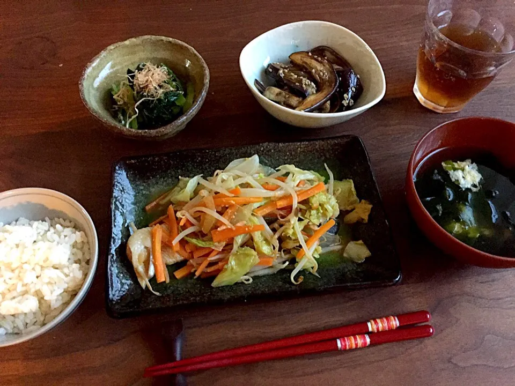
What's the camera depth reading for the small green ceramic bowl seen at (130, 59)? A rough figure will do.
Approx. 533 millimetres.
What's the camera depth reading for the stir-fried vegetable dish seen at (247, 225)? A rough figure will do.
Approx. 470 millimetres.
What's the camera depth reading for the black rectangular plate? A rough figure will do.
Approx. 510 millimetres.
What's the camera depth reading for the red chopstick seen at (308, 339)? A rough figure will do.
Approx. 436 millimetres.
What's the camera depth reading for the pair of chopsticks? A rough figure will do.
Approx. 438 millimetres.
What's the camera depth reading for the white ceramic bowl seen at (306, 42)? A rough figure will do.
Approx. 552 millimetres.
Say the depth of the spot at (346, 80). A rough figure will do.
Approx. 517 millimetres.
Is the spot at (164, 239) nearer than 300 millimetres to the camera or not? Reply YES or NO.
NO.
